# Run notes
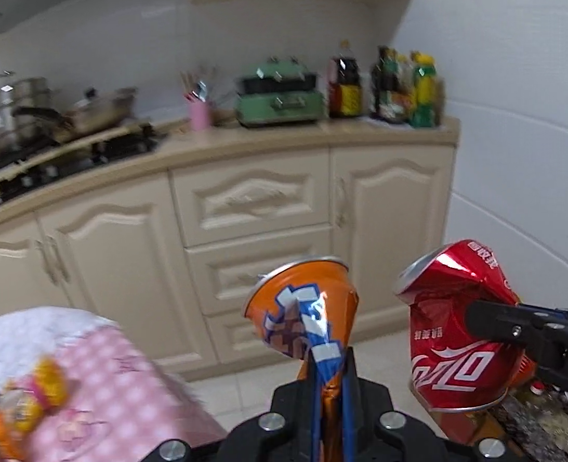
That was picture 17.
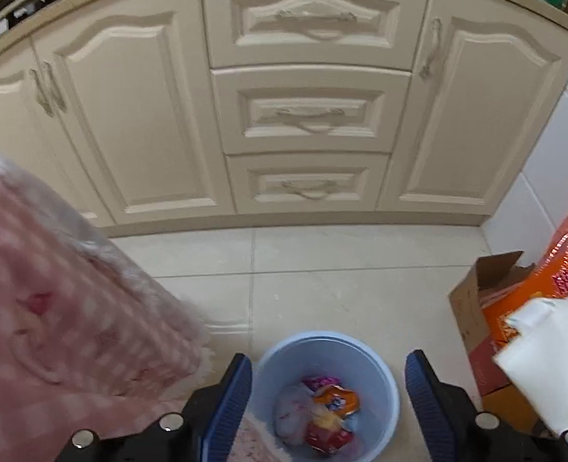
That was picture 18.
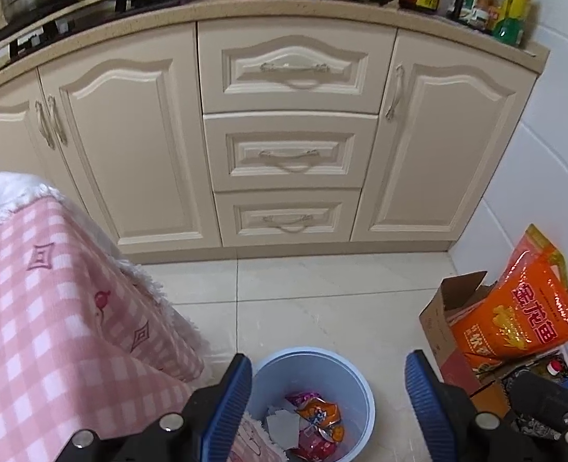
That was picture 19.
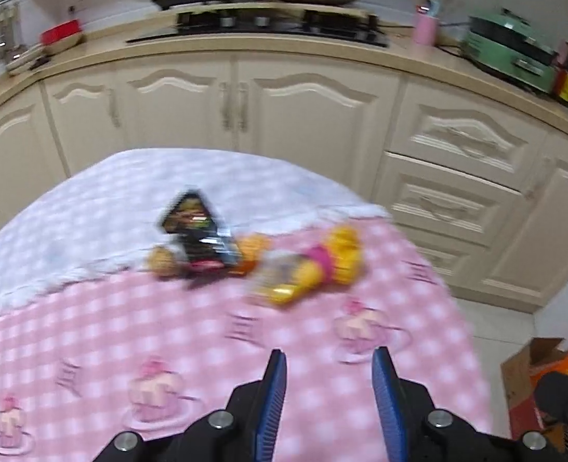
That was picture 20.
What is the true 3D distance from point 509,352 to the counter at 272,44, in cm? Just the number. 125.2
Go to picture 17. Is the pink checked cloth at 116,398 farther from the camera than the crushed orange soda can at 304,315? yes
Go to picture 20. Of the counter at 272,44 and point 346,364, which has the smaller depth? point 346,364
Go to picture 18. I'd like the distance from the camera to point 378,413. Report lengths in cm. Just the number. 50.4
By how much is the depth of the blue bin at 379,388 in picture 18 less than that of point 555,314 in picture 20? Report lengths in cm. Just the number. 36.1
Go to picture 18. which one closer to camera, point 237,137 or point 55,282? point 55,282
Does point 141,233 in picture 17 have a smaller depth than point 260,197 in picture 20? no
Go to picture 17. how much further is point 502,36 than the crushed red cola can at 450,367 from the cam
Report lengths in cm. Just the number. 42.6
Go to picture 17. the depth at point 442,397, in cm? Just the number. 14.7
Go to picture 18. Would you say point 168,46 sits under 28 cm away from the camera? no
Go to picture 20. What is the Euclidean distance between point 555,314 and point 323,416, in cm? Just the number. 122.2
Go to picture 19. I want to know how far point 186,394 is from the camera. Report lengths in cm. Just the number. 22.0
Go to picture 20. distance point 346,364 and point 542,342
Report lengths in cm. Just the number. 99.3
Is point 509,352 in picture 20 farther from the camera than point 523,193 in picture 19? yes
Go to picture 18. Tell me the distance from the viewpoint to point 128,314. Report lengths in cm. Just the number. 22.2
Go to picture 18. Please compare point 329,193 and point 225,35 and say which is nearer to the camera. point 225,35
